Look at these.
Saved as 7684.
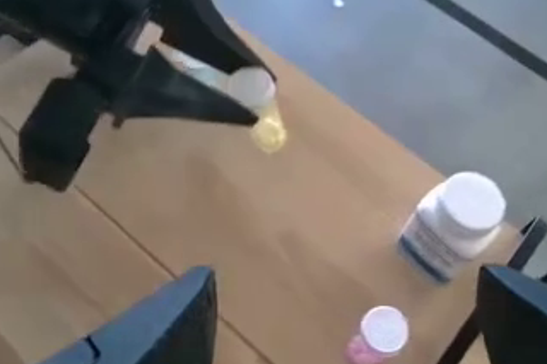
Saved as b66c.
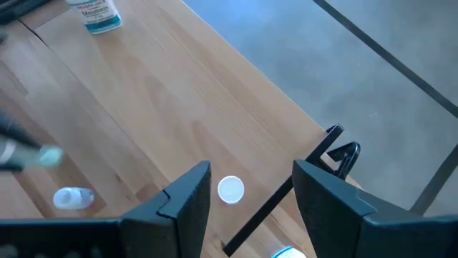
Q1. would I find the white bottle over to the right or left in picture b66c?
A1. left

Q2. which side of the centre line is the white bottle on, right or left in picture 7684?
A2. right

